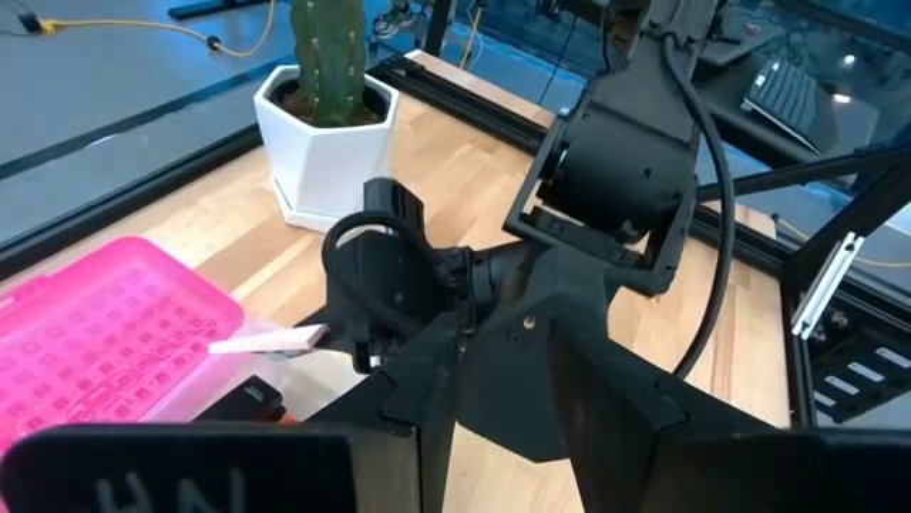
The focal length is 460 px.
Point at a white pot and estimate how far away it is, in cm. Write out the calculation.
Location: (323, 158)
Edges: (266, 144), (389, 157)
Size in the image = √((389 − 266)² + (157 − 144)²) = 124 px
Actual size ≈ 12.4 cm
Depth = focal length × actual size / size in the image = 460 × 12.4 / 124 = 46.0 cm
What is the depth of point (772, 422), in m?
0.500
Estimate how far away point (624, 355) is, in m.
0.081
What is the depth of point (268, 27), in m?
2.809
